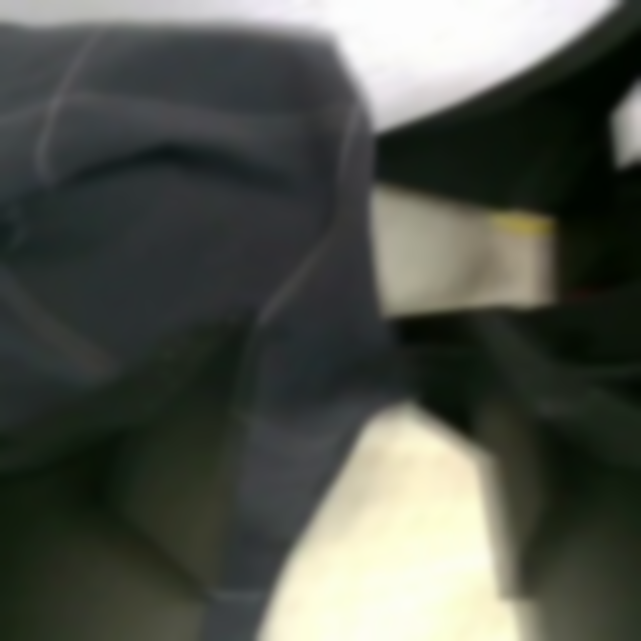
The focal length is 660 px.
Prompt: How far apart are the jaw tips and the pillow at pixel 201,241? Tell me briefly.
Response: The gap from the gripper tips to the pillow at pixel 201,241 is around 140 mm.

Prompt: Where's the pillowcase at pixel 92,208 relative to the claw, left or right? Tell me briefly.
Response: Horizontally, the pillowcase at pixel 92,208 is offset from the gripper to the left.

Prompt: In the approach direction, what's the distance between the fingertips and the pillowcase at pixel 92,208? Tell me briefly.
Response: The approach-axis offset between the TCP and the pillowcase at pixel 92,208 is 97 mm.

